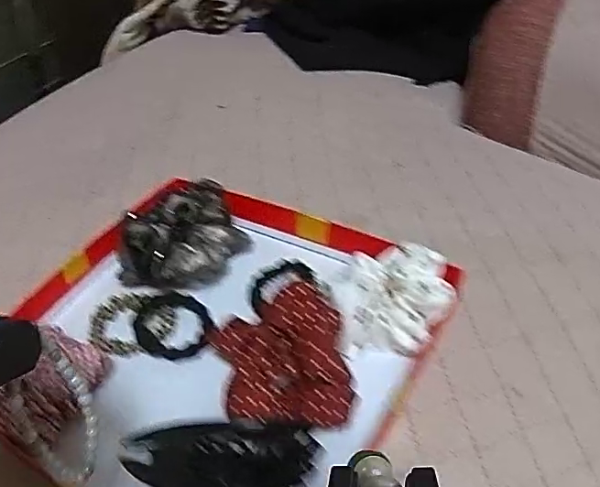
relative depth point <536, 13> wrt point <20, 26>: -43 centimetres
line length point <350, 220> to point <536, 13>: 35 centimetres
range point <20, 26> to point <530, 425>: 117 centimetres
